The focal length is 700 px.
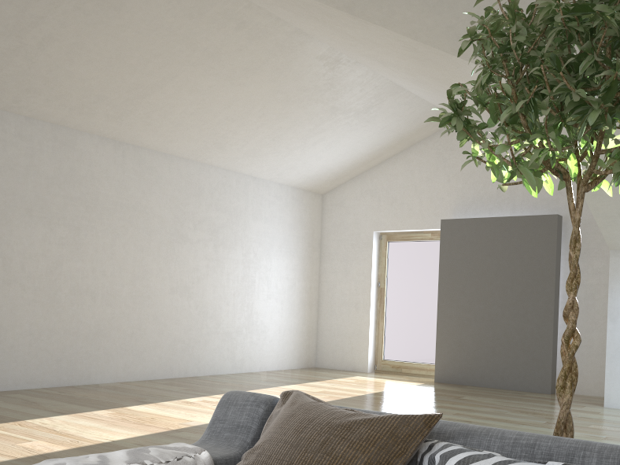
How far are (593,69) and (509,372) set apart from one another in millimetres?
7539

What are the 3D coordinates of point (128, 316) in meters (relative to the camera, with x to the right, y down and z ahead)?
(-2.12, 0.99, 8.17)

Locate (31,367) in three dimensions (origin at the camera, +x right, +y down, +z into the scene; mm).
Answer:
(-2864, 1396, 7168)

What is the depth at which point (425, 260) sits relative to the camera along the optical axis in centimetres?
1030

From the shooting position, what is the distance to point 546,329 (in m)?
8.57

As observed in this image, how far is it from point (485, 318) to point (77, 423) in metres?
5.60

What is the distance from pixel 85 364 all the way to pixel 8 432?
2.88 meters

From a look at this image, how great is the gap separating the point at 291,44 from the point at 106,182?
259 cm

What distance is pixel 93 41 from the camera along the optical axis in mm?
6503

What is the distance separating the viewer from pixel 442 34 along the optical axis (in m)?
5.34

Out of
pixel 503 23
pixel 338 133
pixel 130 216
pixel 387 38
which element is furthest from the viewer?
pixel 338 133

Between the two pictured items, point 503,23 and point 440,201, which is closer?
point 503,23

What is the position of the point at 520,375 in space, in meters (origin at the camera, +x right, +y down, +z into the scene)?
(2.68, 1.82, 8.69)

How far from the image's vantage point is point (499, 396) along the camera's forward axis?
7.97m

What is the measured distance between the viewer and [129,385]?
778 centimetres

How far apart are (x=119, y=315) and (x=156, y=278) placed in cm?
69

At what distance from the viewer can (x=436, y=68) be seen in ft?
21.1

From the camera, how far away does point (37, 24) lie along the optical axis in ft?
20.1

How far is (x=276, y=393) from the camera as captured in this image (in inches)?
298

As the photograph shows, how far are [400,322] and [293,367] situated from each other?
1780 mm

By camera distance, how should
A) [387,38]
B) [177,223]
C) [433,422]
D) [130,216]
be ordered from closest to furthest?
[433,422] < [387,38] < [130,216] < [177,223]

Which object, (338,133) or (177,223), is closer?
(177,223)

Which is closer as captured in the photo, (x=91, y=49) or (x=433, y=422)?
(x=433, y=422)
